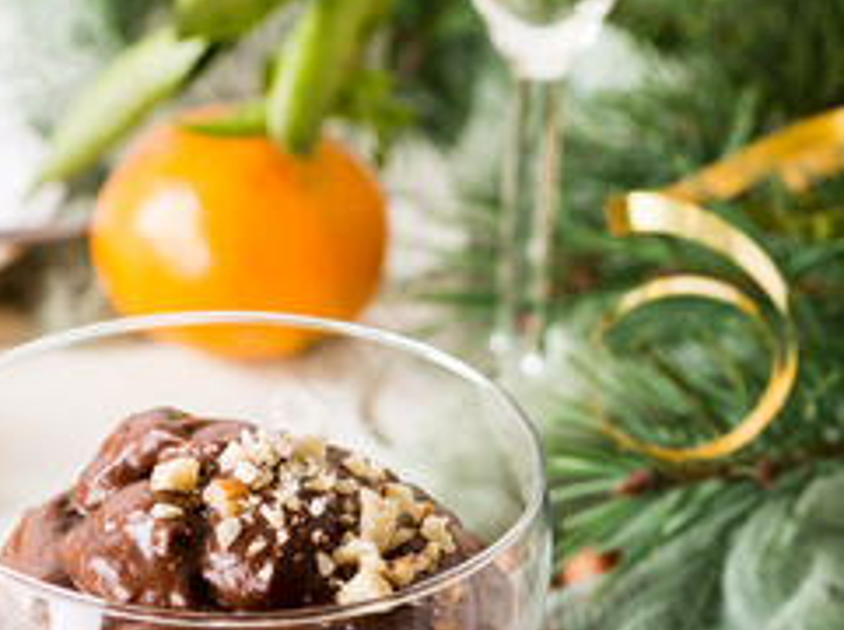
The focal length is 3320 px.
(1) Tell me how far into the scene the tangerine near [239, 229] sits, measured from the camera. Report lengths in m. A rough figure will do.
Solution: 0.75m
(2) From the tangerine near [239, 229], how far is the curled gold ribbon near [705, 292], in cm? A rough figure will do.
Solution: 11cm
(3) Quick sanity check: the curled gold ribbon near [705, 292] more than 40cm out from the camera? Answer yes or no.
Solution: yes
